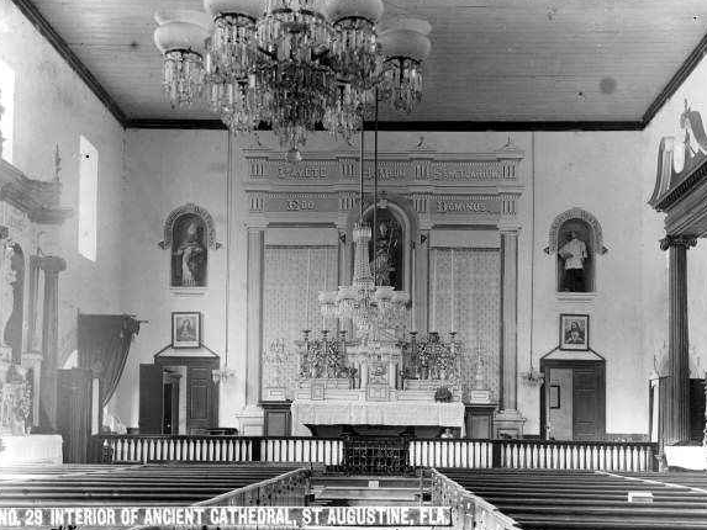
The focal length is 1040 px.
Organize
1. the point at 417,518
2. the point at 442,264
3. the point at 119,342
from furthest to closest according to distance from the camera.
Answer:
1. the point at 442,264
2. the point at 119,342
3. the point at 417,518

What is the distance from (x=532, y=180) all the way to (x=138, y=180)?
7.32 m

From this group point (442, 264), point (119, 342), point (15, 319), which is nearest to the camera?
point (15, 319)

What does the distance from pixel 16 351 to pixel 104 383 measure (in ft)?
11.3

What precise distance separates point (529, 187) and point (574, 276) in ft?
5.99

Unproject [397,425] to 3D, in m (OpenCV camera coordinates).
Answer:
(0.71, 2.56, 16.51)

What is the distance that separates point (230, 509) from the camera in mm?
3787

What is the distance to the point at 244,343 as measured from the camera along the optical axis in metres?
18.9

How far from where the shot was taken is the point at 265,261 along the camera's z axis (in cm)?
1906

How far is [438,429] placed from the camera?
1665 cm

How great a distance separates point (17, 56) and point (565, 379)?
1488 cm

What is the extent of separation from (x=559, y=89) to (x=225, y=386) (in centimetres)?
786

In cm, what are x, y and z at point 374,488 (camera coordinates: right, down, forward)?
(25, 268, 1243)

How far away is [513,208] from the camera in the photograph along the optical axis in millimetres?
19113

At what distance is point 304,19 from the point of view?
875cm

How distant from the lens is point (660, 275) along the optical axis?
698 inches

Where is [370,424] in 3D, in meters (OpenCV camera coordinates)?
(0.27, 2.54, 16.51)

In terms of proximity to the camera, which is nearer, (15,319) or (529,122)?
(15,319)

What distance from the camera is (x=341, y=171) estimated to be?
19253mm

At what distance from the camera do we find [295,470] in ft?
31.8

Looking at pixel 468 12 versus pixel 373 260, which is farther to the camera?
pixel 373 260

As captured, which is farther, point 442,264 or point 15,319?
point 442,264

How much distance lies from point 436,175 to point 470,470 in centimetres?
935
